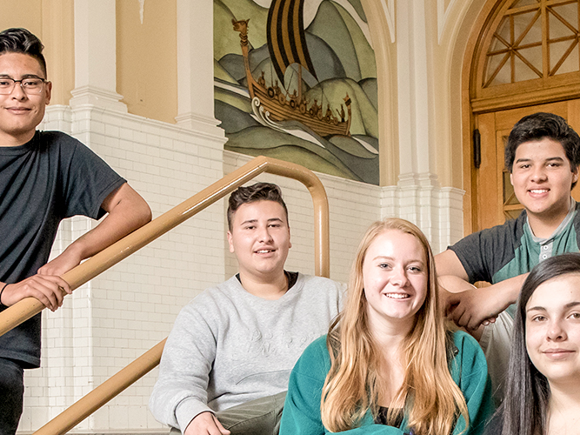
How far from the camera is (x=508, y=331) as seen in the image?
2.15 metres

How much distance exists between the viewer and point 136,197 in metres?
2.42

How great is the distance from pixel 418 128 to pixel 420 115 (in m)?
0.09

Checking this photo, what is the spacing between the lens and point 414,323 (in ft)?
6.51

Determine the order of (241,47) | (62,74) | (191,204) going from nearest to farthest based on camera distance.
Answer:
(191,204), (62,74), (241,47)

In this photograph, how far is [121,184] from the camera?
2378 millimetres

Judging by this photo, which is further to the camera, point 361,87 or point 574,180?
point 361,87

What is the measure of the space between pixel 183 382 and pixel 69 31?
3202 mm

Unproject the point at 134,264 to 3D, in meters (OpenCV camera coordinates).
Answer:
(-0.73, 0.22, 5.21)

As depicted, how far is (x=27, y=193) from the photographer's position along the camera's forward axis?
7.30 feet

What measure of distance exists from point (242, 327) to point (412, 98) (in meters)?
5.17

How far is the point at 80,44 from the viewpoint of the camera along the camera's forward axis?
16.7 feet

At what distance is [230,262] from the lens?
19.2ft

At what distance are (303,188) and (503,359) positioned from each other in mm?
4211

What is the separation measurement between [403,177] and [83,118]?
2731mm

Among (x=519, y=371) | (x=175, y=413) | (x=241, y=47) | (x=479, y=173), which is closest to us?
(x=519, y=371)

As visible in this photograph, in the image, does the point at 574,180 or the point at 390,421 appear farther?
the point at 574,180

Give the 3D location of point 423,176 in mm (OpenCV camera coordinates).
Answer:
(882, -273, 7186)

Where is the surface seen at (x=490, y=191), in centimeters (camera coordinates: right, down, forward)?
(137, -17, 735)

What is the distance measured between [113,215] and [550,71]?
513cm

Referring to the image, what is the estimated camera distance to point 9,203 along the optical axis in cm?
222

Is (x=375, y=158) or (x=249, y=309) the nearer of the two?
(x=249, y=309)

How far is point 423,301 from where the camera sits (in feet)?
6.41
